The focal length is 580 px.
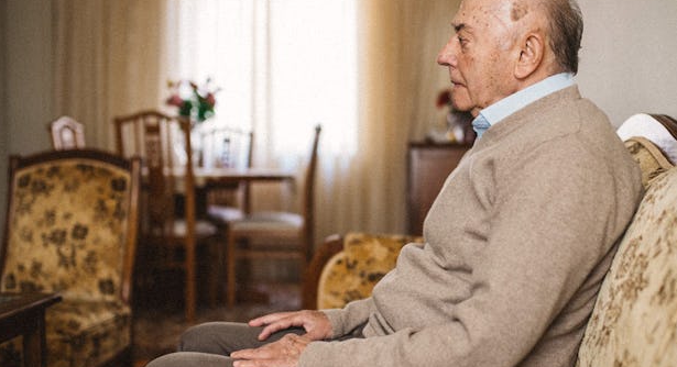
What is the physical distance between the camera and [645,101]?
138cm

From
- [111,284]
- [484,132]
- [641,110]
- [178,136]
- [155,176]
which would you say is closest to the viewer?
[484,132]

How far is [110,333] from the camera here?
1836mm

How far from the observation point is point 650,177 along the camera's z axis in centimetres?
93

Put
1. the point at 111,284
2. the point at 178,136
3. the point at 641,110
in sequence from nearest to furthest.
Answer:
the point at 641,110, the point at 111,284, the point at 178,136

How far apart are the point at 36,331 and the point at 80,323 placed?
1.12 feet

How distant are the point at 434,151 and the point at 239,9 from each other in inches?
84.3

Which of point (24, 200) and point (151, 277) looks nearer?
point (24, 200)

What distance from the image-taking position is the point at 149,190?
308 centimetres

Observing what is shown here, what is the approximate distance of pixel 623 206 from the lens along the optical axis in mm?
809

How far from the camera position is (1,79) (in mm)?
4744

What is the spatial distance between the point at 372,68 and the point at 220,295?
1988 mm

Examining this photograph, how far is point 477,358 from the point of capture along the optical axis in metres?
0.74

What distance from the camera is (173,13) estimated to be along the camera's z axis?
445 cm

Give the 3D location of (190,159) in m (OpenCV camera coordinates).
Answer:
(-0.75, -0.12, 2.97)

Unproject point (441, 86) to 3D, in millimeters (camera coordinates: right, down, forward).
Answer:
(774, -729, 4308)

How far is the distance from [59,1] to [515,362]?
4.82 m

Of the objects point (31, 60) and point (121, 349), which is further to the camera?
point (31, 60)

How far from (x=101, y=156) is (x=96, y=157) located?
0.02 meters

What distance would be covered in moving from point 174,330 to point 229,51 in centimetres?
229

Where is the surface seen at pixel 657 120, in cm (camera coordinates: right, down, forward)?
(60, -12, 108)

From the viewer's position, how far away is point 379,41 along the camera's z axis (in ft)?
14.2

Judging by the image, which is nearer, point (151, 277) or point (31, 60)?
point (151, 277)
